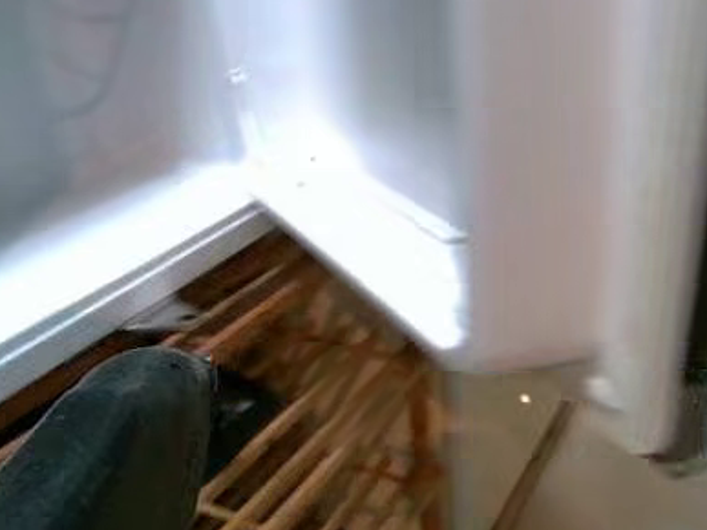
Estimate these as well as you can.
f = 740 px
Q: Between the surface at (x=397, y=276) and the surface at (x=653, y=64), how far is it?
A: 19.4 centimetres
Q: please estimate depth for the surface at (x=600, y=214)
A: 27.9 centimetres
Q: How much farther away does the surface at (x=276, y=21) sit than the surface at (x=572, y=189)?
A: 23.4 centimetres
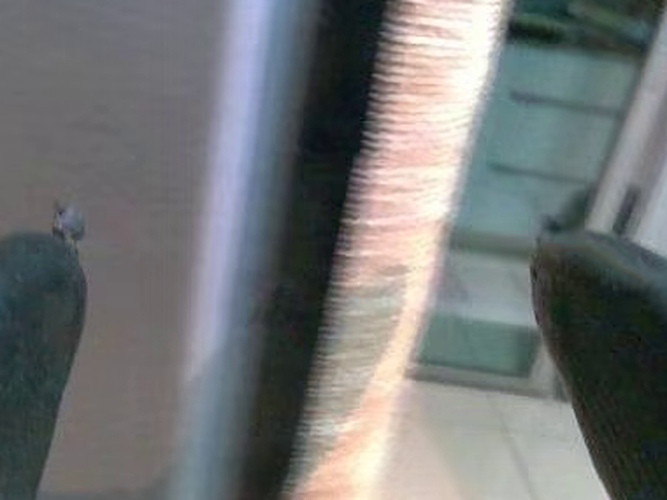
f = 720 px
Q: Between the surface at (x=28, y=71) and the surface at (x=193, y=44), how far is it?
A: 3.1 centimetres
Q: please estimate depth for the surface at (x=43, y=253)
A: 8.1 centimetres
Q: How much farther away does the surface at (x=28, y=71) sit than the surface at (x=643, y=318)?
A: 4.2 centimetres
